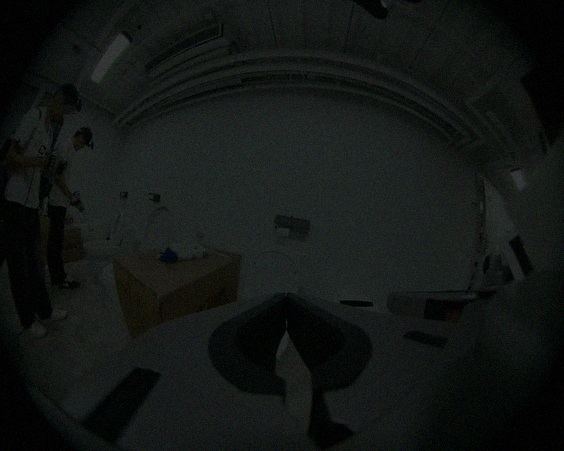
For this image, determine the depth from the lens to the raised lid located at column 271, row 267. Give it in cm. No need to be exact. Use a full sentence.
The camera's distance to the raised lid located at column 271, row 267 comes out to 86 centimetres.
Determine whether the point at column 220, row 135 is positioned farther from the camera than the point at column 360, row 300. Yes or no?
yes
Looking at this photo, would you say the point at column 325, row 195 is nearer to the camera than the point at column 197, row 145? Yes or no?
yes
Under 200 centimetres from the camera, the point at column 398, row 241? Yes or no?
yes
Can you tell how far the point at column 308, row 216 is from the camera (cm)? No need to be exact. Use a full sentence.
From where the picture was taken, the point at column 308, row 216 is about 111 centimetres away.
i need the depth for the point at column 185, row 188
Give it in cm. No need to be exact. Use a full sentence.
The point at column 185, row 188 has a depth from the camera of 128 centimetres.
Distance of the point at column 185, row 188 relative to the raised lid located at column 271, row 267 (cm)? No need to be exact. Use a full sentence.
A string stretched from the raised lid located at column 271, row 267 to the point at column 185, row 188 would measure 132 centimetres.
